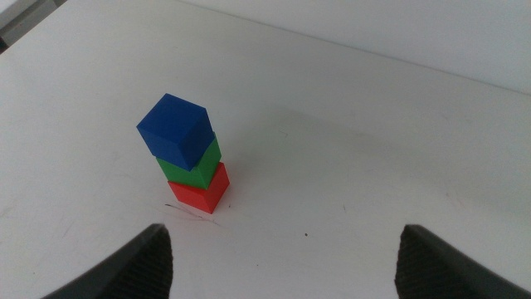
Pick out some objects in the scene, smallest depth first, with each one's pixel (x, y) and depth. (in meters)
blue cube: [177, 131]; 0.358 m
green cube: [201, 175]; 0.410 m
red cube: [206, 200]; 0.450 m

